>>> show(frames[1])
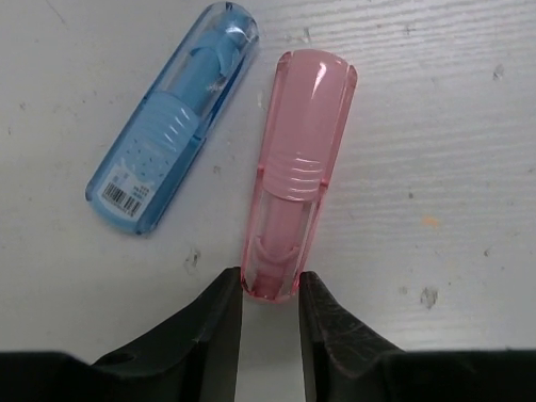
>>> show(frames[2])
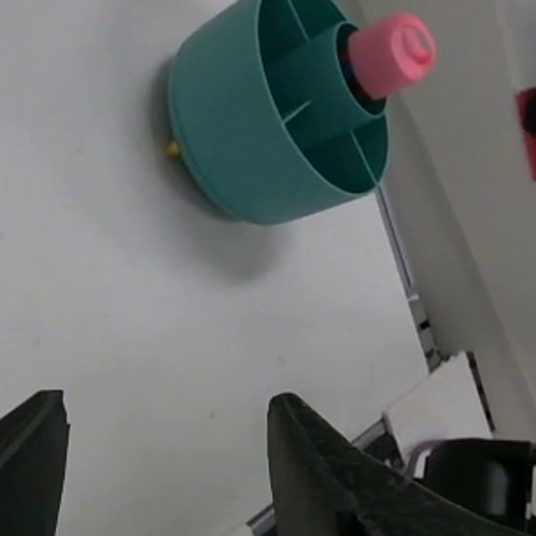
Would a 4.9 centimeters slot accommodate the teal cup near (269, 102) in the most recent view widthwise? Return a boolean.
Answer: False
